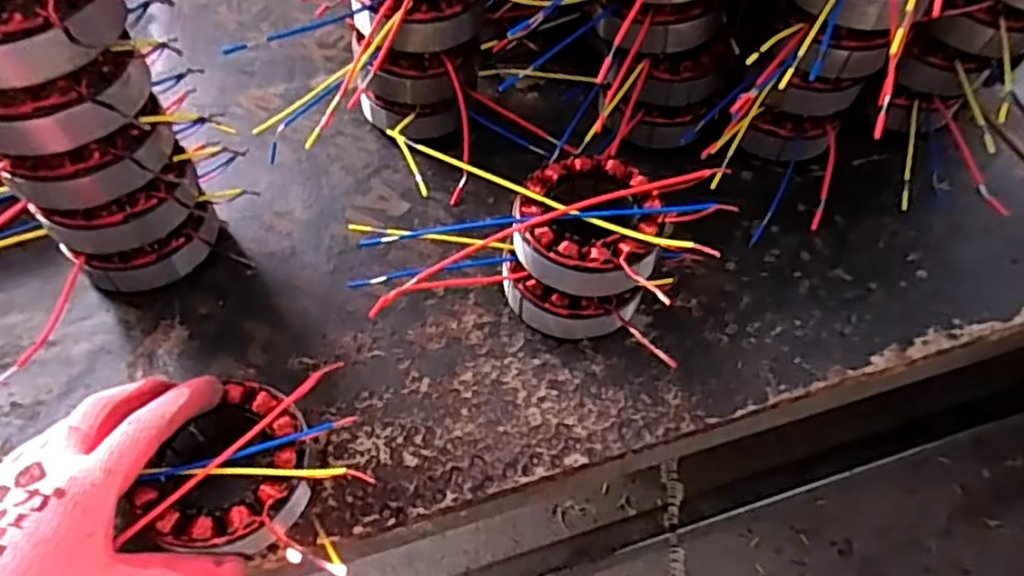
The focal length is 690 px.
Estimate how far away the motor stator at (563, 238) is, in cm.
40.9
